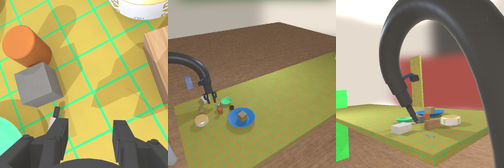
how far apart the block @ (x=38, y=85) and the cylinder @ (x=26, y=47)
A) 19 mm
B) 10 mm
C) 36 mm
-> C)
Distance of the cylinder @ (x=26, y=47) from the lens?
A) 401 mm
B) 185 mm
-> B)
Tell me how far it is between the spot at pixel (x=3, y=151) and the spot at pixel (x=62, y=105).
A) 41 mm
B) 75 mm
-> B)
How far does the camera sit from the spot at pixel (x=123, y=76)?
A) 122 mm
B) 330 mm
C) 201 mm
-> C)
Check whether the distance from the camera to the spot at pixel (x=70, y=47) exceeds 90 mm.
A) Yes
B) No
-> A)
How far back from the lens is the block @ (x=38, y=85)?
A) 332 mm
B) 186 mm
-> B)
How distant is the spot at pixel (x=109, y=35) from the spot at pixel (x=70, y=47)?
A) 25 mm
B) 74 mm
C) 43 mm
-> C)
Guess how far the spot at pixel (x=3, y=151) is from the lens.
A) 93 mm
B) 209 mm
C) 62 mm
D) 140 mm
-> B)
